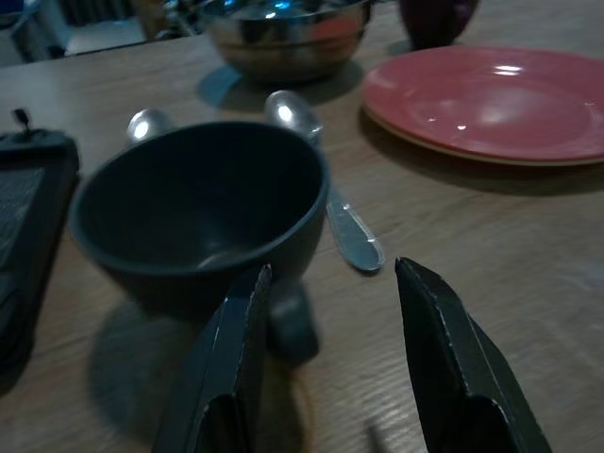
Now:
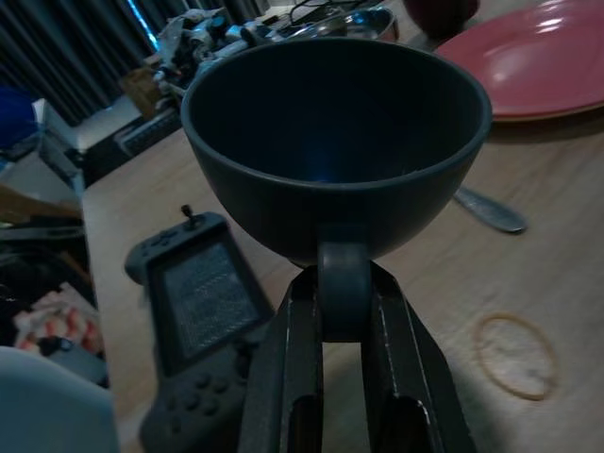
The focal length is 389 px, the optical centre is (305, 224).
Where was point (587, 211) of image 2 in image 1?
[453, 276]
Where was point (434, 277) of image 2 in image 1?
hidden
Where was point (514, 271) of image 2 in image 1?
[337, 317]
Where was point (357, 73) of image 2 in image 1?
out of view
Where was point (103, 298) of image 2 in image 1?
out of view
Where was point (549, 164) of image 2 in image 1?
[446, 210]
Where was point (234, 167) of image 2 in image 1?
on the gripper
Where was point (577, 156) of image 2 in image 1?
[478, 211]
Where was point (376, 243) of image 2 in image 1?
on the gripper
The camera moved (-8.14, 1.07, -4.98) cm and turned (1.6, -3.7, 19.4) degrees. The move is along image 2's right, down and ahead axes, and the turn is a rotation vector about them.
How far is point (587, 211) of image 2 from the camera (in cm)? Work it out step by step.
Same point in image 1: (453, 276)
Lens distortion: small
With the camera's turn undone = (453, 276) rotated by (-1.6, 3.7, -19.4) degrees = (494, 230)
Parallax in x = 494 - 587 = -93 px
Pixels from centre = 494 - 305 = 189 px
Depth = (focal length * move right - pixels from centre * move ahead) / parallax = (389 * (-8.14) - 189 * (-4.98)) / (-93) = (-3166.46 - (-941.22)) / (-93) = -2225.24 / (-93) = 23.9 cm
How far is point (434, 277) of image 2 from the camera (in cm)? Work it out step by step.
Same point in image 1: hidden, so can't triangulate
Estimated depth: about 23.8 cm
